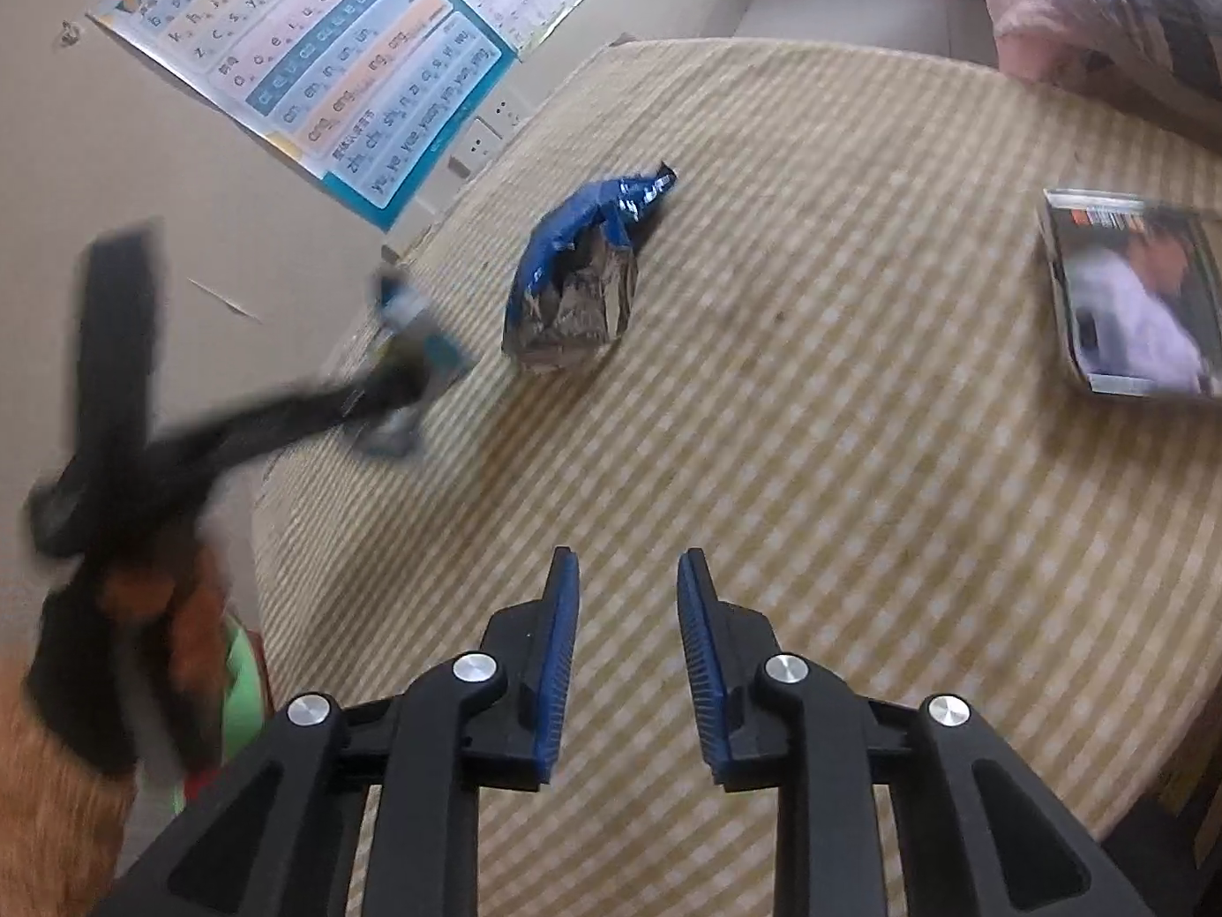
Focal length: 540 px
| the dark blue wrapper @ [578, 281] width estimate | 48 millimeters |
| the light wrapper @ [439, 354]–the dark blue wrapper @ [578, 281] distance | 64 millimeters |
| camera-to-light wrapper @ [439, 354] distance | 213 millimeters |
